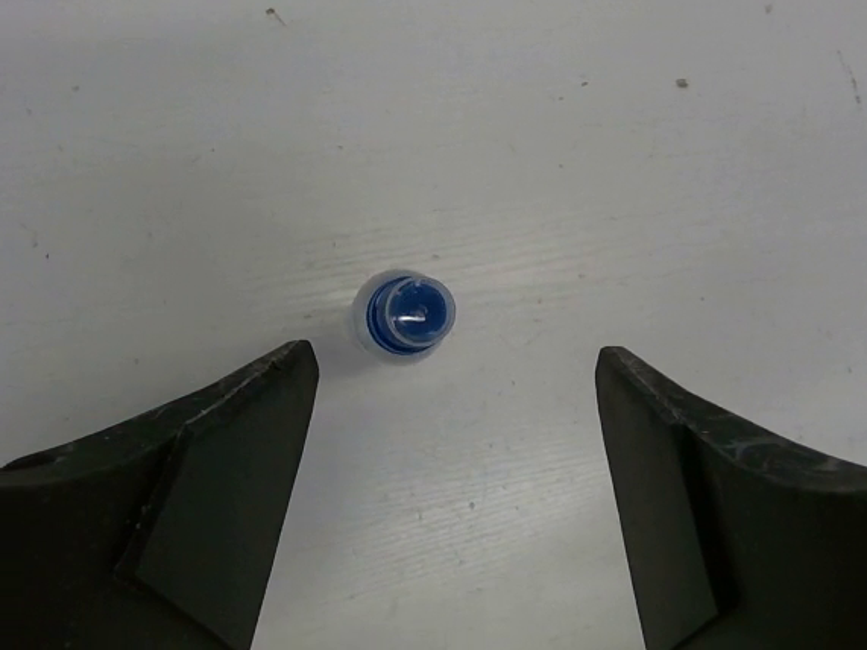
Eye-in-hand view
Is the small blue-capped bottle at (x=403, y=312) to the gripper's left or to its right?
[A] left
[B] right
[A] left

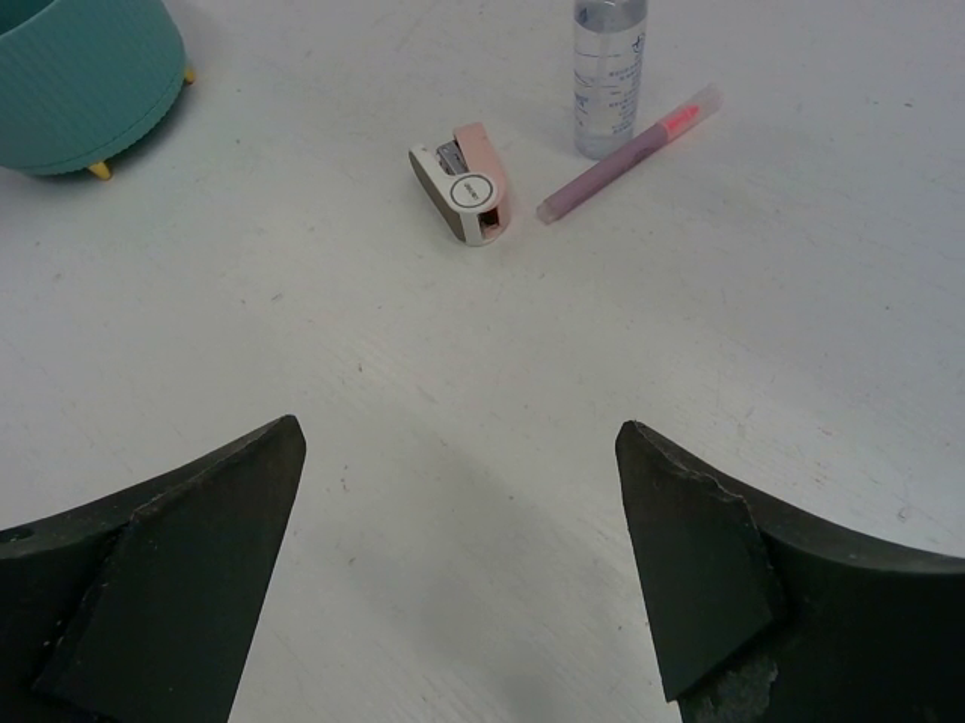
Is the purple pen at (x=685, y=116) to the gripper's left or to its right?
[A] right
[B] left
[A] right

